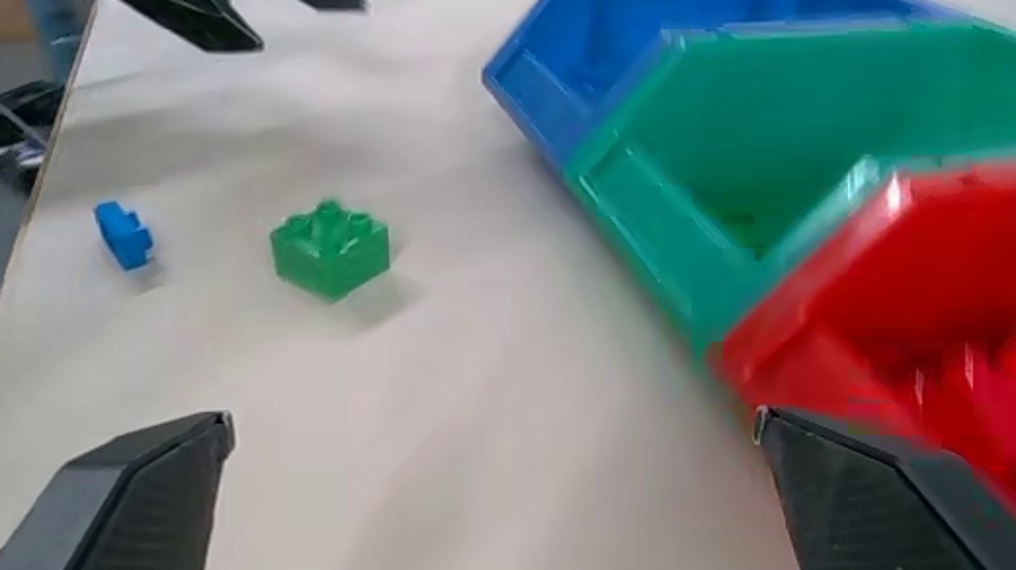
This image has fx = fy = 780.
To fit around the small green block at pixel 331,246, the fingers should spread 42 mm.
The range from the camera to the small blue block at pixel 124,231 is 294 mm.
